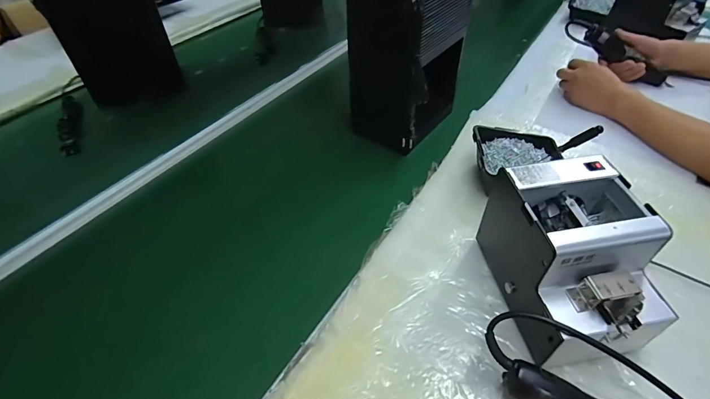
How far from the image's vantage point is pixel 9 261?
1.836ft

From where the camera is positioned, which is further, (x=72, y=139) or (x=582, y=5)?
(x=582, y=5)

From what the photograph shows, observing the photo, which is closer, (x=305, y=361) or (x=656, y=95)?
(x=305, y=361)

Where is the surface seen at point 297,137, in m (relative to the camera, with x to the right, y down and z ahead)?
(-0.132, -0.145, 0.889)

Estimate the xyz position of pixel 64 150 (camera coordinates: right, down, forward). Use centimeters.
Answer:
(-54.2, -9.2, 72.7)

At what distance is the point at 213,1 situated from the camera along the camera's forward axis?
4.226ft

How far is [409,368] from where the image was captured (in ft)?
1.369

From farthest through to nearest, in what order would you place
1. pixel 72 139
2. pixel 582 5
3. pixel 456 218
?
1. pixel 582 5
2. pixel 72 139
3. pixel 456 218

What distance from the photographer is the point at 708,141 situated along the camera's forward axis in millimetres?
579

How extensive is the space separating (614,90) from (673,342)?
480mm

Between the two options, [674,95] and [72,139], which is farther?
[674,95]

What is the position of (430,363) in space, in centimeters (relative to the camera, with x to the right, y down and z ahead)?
(8.3, 18.0, 42.0)

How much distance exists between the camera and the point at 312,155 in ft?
2.882

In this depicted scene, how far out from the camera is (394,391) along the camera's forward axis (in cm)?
40.3

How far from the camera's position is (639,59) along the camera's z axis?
32.22 inches

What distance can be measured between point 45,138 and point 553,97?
107.1cm

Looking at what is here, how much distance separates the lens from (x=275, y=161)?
875mm

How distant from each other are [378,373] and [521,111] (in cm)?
59.5

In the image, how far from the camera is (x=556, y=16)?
3.681ft

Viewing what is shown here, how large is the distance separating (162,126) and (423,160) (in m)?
0.545

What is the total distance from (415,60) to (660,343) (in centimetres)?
45.2

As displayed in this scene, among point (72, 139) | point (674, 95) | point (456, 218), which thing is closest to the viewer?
point (456, 218)

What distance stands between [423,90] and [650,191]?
0.414 metres
